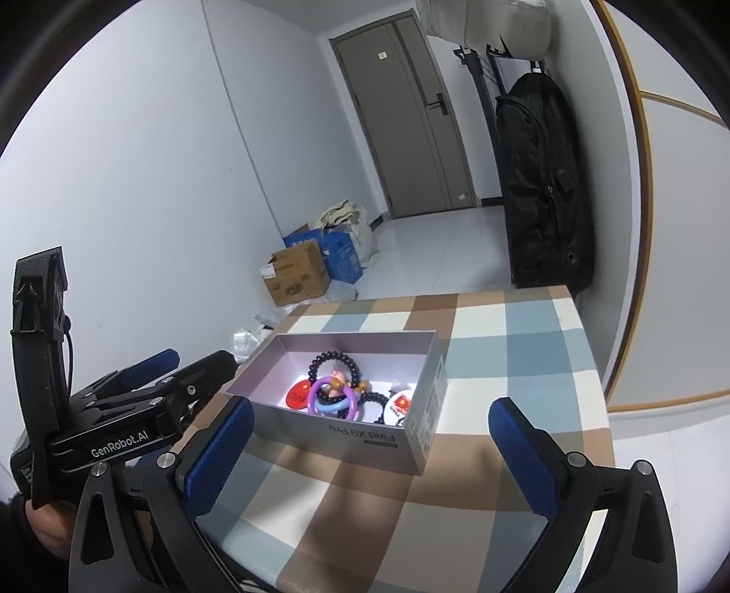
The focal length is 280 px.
Query: Estimate how far from the lens pixel column 304, row 349 is. Use meters.
Result: Approximately 0.296 m.
Query: the depth at pixel column 545, row 152 (meters)?
Result: Looks like 0.315 m.
Query: i need the depth for pixel column 356, row 205
Use meters.
Result: It's 1.567 m away.
